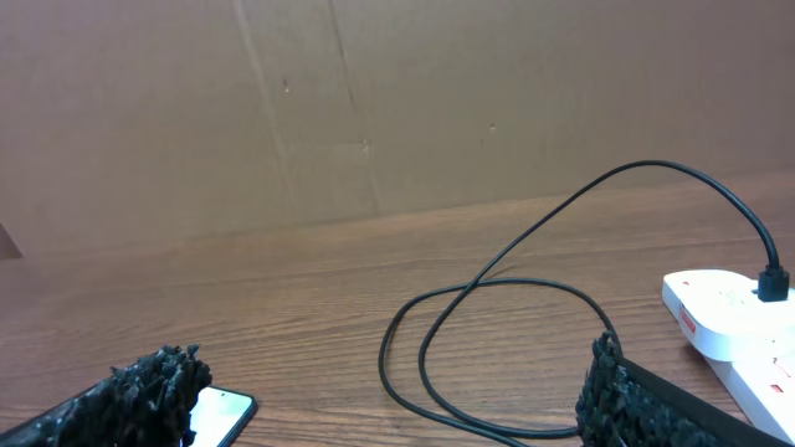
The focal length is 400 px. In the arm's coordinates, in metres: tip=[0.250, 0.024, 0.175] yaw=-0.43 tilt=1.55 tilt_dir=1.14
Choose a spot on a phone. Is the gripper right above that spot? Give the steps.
Phone: at (221, 414)
Spot straight below the gripper: below the image
Error right in the image ≈ -0.183 m
Error up in the image ≈ 0.161 m
Image right, in the arm's axes = (cos(yaw), sin(yaw)) = (cos(-0.43), sin(-0.43)) = (0.909, -0.417)
Image up, in the arm's axes = (-sin(yaw), cos(yaw)) = (0.417, 0.909)
Move = error right * image right + error up * image up = -0.183 * (0.909, -0.417) + 0.161 * (0.417, 0.909) = (-0.099, 0.223) m
Target = tip + move = (0.250, 0.024) + (-0.099, 0.223) = (0.151, 0.247) m
Distance to move = sqrt((-0.099)^2 + 0.223^2) = 0.244 m
Lined up (within 0.02 m)? 0.244 >= 0.02, so no
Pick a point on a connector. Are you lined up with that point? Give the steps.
Connector: at (774, 278)
Spot straight below the gripper: below the image
Error right in the image ≈ 0.217 m
Error up in the image ≈ 0.138 m
Image right, in the arm's axes = (cos(yaw), sin(yaw)) = (cos(-0.43), sin(-0.43)) = (0.909, -0.417)
Image up, in the arm's axes = (-sin(yaw), cos(yaw)) = (0.417, 0.909)
Move = error right * image right + error up * image up = 0.217 * (0.909, -0.417) + 0.138 * (0.417, 0.909) = (0.255, 0.035) m
Target = tip + move = (0.250, 0.024) + (0.255, 0.035) = (0.505, 0.059) m
Distance to move = sqrt(0.255^2 + 0.035^2) = 0.257 m
Lined up (within 0.02 m)? 0.257 >= 0.02, so no
